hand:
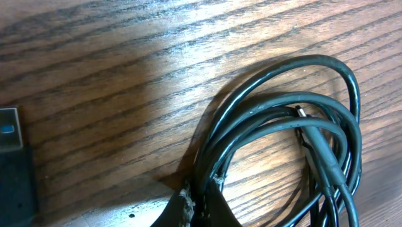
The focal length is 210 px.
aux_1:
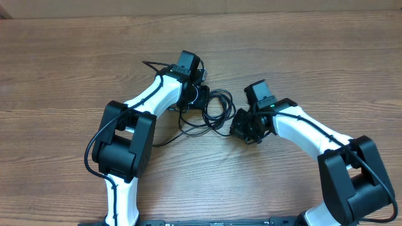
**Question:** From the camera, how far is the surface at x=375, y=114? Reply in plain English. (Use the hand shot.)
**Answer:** 13.8 centimetres or so.

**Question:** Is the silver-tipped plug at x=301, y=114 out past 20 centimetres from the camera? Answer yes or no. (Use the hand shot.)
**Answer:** No.

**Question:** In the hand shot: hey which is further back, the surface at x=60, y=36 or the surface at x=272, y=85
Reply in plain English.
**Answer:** The surface at x=272, y=85 sits farther back.

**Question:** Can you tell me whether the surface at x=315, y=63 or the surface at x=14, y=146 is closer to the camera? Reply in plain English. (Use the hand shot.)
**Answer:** The surface at x=14, y=146, by the look of it.

